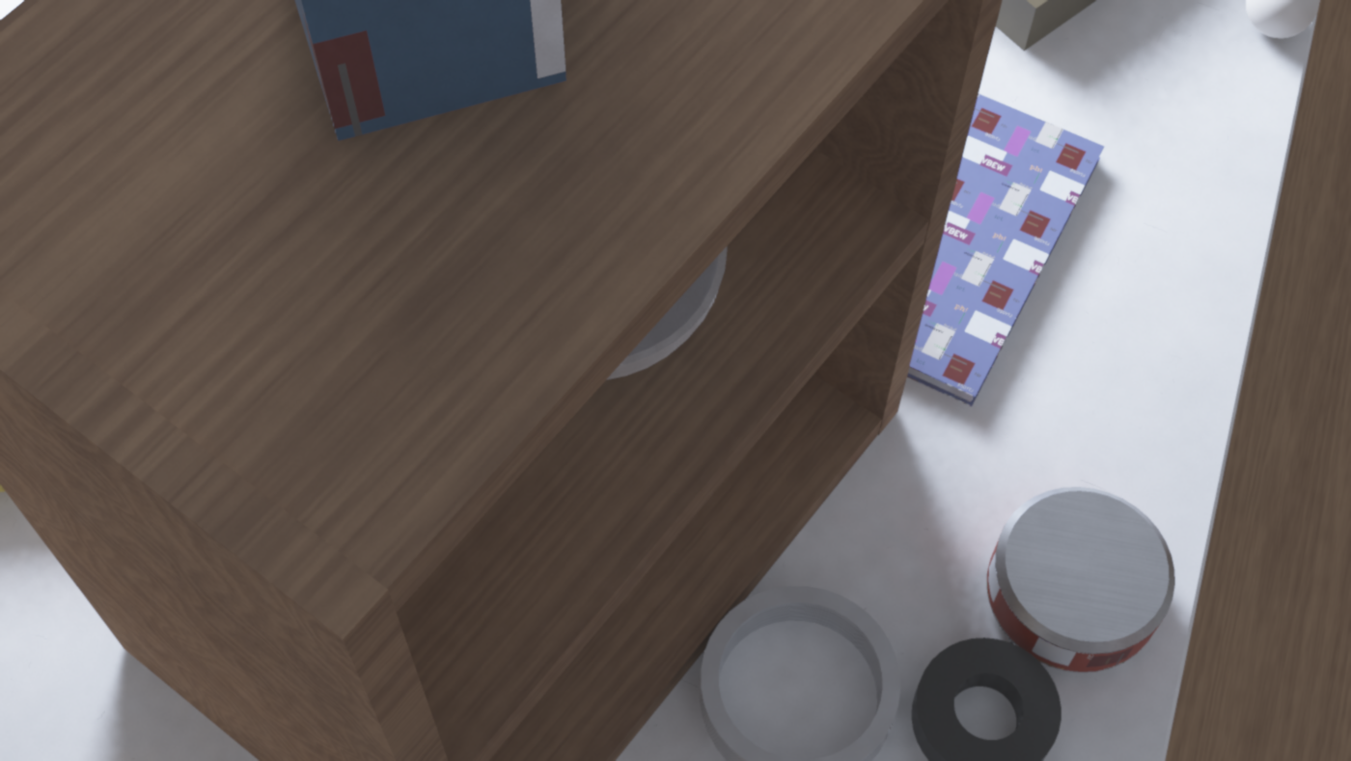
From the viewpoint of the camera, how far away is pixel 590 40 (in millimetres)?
564

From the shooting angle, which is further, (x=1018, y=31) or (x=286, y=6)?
(x=1018, y=31)

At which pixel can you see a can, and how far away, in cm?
(1080, 578), 84.8 cm

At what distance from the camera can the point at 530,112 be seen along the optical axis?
550 millimetres

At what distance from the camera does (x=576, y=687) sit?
83.9cm

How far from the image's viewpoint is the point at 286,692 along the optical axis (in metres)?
0.61

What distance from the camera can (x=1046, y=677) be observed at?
84.1 centimetres

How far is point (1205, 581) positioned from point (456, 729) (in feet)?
3.96

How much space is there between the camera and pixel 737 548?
873 mm

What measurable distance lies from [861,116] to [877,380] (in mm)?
189

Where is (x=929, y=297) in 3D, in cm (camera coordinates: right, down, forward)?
(13.4, -4.3, 94.8)

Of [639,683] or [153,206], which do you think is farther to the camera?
[639,683]

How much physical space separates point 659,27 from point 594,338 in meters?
0.11

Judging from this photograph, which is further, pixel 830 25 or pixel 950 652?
pixel 950 652

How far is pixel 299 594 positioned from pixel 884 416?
0.48m

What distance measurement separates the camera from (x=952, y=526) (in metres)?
0.90

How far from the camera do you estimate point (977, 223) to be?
0.97m

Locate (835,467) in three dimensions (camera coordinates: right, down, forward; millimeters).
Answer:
(79, 43, 894)
